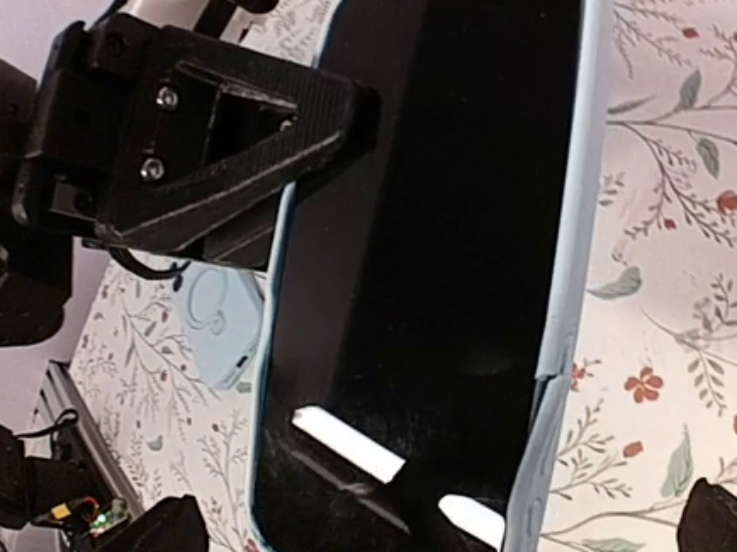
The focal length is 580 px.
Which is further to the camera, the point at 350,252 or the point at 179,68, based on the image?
the point at 179,68

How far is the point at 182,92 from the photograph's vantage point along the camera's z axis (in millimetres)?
156

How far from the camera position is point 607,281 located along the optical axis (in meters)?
0.26

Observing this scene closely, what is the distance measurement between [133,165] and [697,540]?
0.16 metres

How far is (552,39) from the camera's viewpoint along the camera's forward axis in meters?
0.10

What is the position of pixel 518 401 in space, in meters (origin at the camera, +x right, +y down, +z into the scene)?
(0.025, 0.022, 0.095)

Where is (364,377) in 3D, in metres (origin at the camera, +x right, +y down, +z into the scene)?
(-0.001, 0.021, 0.118)

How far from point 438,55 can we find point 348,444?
8.4 cm

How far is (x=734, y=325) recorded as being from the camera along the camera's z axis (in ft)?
0.70

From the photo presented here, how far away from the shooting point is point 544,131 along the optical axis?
0.10 m

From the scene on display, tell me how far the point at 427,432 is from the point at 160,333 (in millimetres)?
446

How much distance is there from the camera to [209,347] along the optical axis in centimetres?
42.9

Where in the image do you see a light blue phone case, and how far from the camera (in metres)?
(576,274), 0.094 metres

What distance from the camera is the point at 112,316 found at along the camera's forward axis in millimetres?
583

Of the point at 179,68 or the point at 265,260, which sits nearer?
the point at 179,68

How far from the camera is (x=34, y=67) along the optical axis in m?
0.55

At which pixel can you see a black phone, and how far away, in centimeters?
[432, 242], 11.1 centimeters
